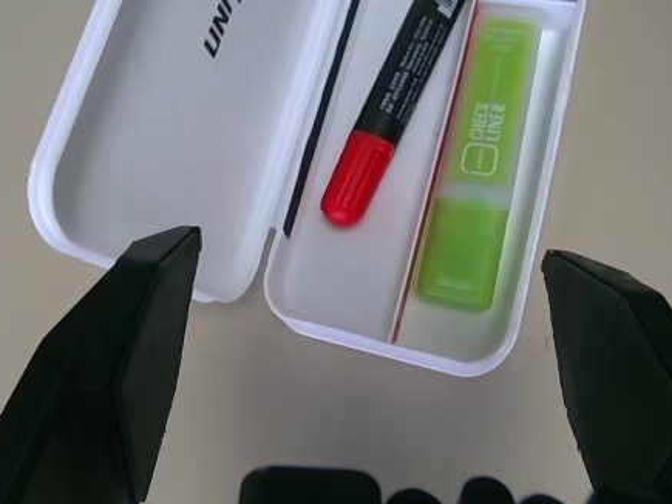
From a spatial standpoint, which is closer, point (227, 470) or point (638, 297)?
point (638, 297)

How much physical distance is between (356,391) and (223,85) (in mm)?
112

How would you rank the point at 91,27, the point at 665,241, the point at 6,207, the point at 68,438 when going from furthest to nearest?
the point at 6,207 → the point at 665,241 → the point at 91,27 → the point at 68,438

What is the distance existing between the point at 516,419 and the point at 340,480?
145 millimetres

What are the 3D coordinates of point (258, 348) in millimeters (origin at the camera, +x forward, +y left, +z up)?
(221, 28, -35)

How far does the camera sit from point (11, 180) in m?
0.27

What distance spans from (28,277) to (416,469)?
0.564ft

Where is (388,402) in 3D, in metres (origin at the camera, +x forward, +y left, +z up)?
(0.206, -0.018, -0.050)

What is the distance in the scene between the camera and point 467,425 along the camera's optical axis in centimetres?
19.9

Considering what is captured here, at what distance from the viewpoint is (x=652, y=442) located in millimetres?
83

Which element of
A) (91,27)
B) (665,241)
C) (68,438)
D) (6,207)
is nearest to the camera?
(68,438)

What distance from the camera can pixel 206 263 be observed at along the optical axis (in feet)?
0.65

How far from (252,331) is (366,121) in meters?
0.09

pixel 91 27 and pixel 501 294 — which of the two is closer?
pixel 91 27

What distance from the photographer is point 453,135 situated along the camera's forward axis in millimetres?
215

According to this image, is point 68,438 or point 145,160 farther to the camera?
point 145,160

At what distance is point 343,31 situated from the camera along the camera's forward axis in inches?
9.48

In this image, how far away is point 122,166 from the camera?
167 mm

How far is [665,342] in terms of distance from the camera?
8.6 centimetres

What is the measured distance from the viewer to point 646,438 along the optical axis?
0.277 ft

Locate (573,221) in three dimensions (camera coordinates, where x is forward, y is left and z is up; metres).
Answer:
(0.209, -0.081, 0.010)

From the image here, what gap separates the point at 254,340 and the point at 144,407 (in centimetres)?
13.2

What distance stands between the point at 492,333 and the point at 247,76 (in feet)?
0.39
